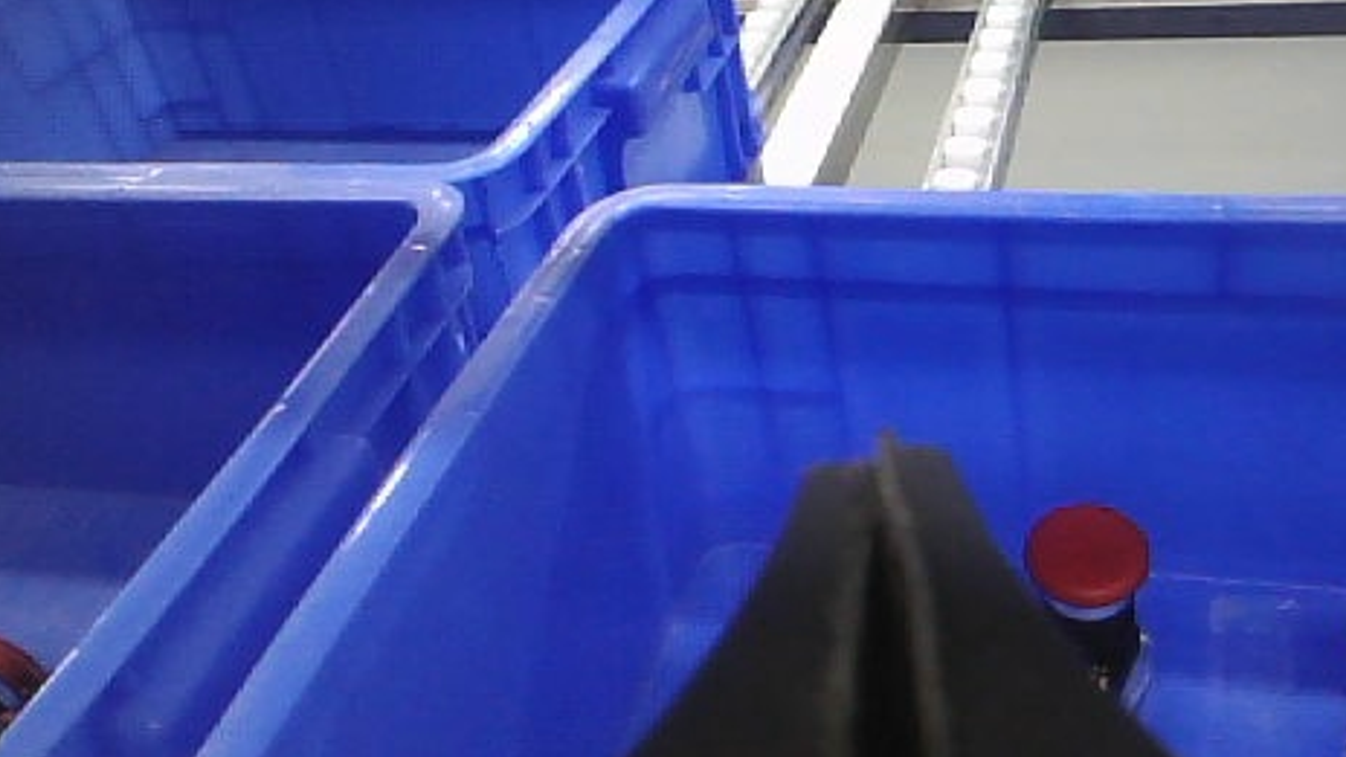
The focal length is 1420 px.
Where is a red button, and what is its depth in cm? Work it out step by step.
Position in the image: (1086, 552)
Edge pixels: (1025, 556), (1147, 556)
Apparent size = 1147 - 1025 = 122 px
Physical size: about 3.7 cm
Distance = focal length * physical size / apparent size = 1420 * 3.7 / 122 = 43.1 cm
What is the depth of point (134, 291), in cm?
56.3
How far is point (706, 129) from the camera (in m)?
0.747
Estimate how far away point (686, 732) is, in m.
0.076
